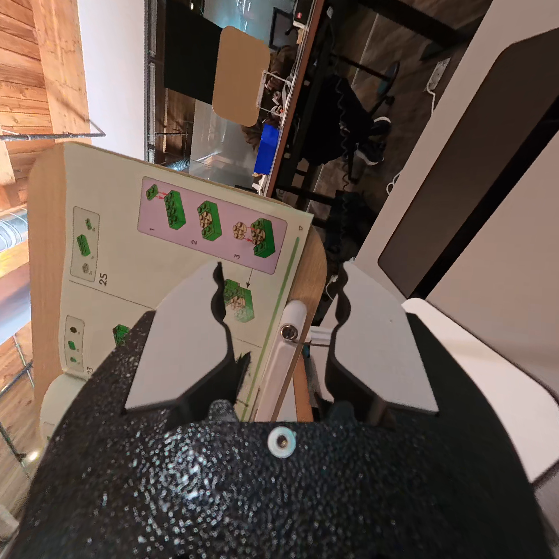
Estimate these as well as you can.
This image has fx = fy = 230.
So which is further, the surface at <155, 83> or the wooden board seen at <45, 242>? the surface at <155, 83>
I wonder if the open instruction booklet seen at <169, 272> is further away from the camera than the surface at <147, 77>. no
What is the distance between the camera and the surface at <367, 25>? about 2.88 meters
From the camera, how far is the surface at <4, 364>? about 2.99 meters
